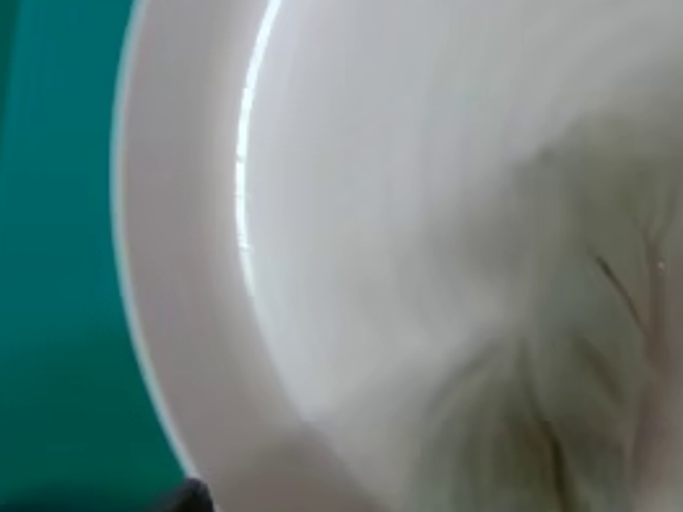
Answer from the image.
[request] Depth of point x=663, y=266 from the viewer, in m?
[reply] about 0.132 meters
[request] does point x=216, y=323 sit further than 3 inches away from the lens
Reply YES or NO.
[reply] YES
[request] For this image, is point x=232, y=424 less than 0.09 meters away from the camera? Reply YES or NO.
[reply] NO
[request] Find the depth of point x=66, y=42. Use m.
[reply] about 0.185 meters
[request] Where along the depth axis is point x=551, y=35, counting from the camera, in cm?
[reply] about 13.8 centimeters
